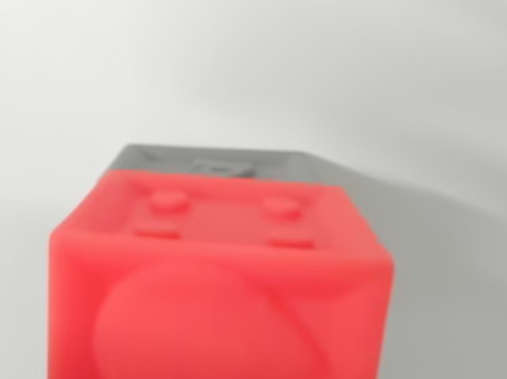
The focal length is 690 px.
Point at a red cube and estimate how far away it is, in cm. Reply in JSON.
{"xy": [219, 305], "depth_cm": 10.8}
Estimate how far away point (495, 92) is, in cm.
20.4
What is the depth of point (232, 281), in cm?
10.7
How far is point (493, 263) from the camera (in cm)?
21.8
